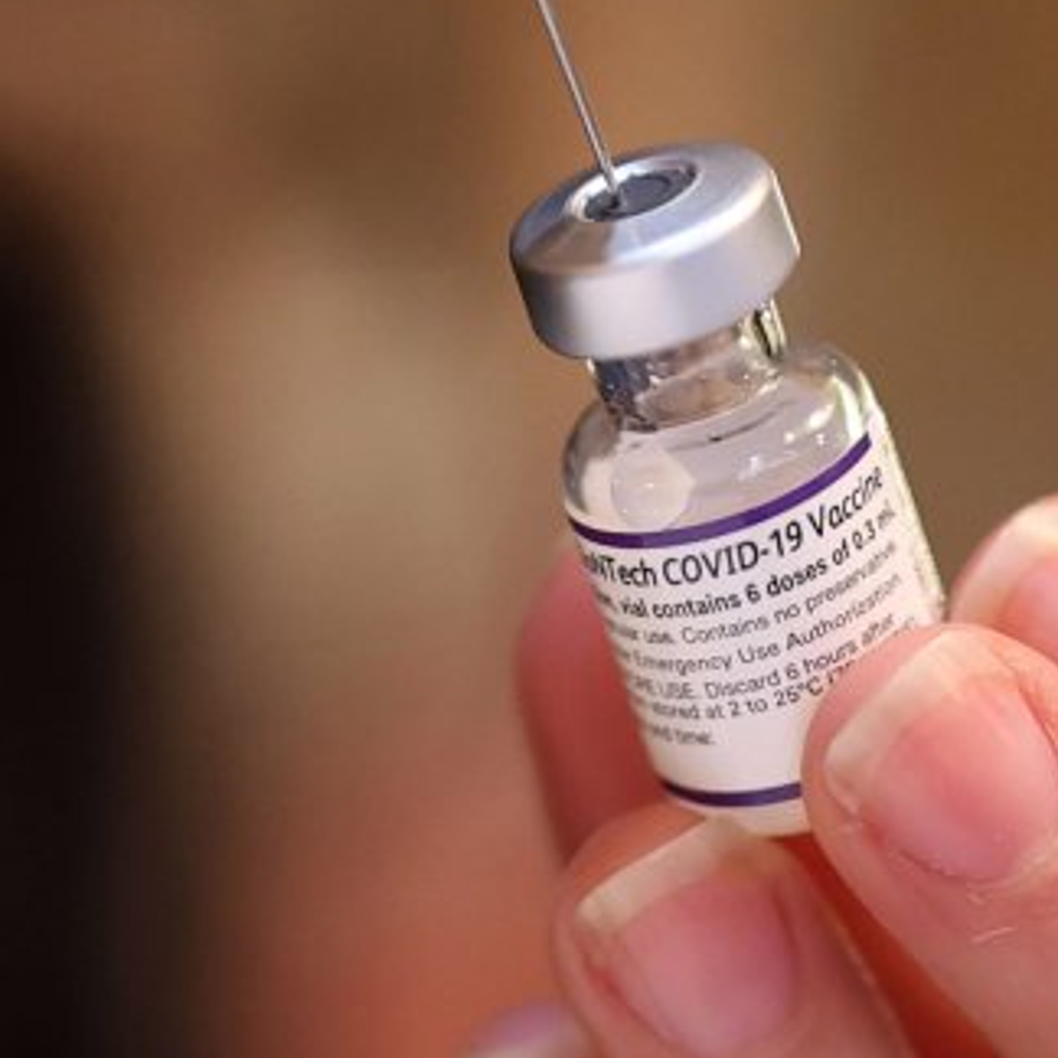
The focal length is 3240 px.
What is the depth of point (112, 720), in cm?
22.0
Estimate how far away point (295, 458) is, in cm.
22.9
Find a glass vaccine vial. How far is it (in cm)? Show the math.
Location: (716, 471)
Edges: (644, 151), (795, 831)
Span in the image = √((795 - 644)² + (831 - 151)²) = 697 px
Actual span ≈ 3.4 cm
Depth = focal length × actual span / span in the image = 3240 × 3.4 / 697 = 15.8 cm
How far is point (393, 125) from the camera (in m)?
0.229
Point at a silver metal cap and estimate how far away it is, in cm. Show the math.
Location: (654, 249)
Edges: (524, 295), (782, 207)
Span in the image = √((782 - 524)² + (295 - 207)²) = 273 px
Actual span ≈ 1.3 cm
Depth = focal length × actual span / span in the image = 3240 × 1.3 / 273 = 15.4 cm
